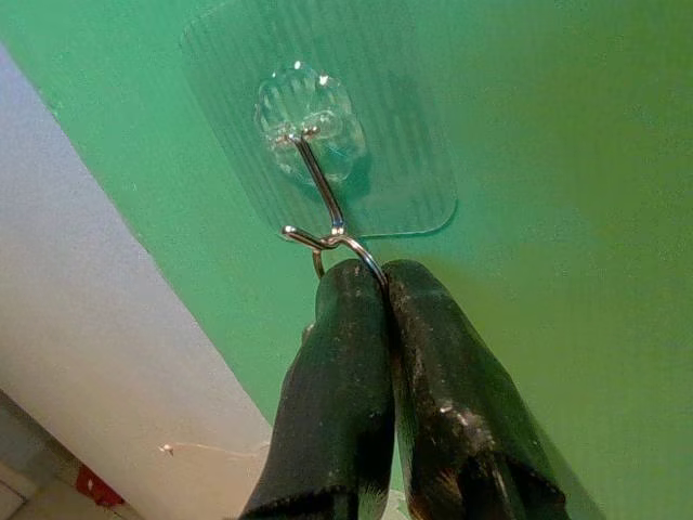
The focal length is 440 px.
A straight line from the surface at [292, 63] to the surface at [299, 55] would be 0.2 centimetres long.
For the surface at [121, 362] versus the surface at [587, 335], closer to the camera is the surface at [587, 335].
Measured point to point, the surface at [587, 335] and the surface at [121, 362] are 26.0 centimetres apart.
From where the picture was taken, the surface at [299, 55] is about 8.6 centimetres away.
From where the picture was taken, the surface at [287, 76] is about 9.0 centimetres away.
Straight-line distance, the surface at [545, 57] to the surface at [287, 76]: 4.9 centimetres.
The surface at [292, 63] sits 8.8 centimetres from the camera.
